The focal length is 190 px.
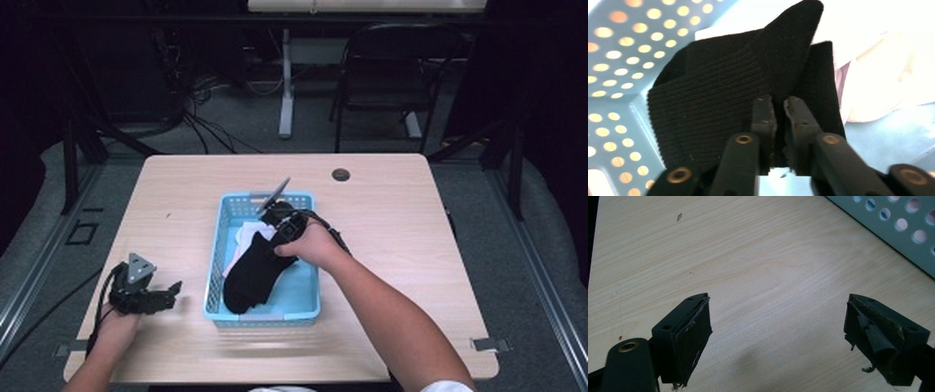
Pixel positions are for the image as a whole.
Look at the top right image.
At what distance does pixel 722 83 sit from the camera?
0.417 ft

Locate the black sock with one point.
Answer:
[721, 102]

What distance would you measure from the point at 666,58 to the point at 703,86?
0.225 feet

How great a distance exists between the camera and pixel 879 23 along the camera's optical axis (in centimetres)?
11.5

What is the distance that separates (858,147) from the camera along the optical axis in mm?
145

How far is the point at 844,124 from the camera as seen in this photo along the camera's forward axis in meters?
0.147

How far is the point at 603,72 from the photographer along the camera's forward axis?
14.5cm

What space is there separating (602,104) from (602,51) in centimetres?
6.3

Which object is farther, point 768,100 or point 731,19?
point 731,19

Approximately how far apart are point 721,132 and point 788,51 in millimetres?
71

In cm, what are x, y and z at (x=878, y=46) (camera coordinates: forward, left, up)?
(13.3, -8.4, 3.7)

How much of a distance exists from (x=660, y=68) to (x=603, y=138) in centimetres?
7.7

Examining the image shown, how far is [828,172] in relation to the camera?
0.190ft

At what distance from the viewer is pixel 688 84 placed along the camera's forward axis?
0.457 feet

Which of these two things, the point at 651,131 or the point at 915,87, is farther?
the point at 651,131

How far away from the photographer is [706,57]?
140 mm

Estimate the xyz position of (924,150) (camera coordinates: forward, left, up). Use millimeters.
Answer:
(134, -118, -38)
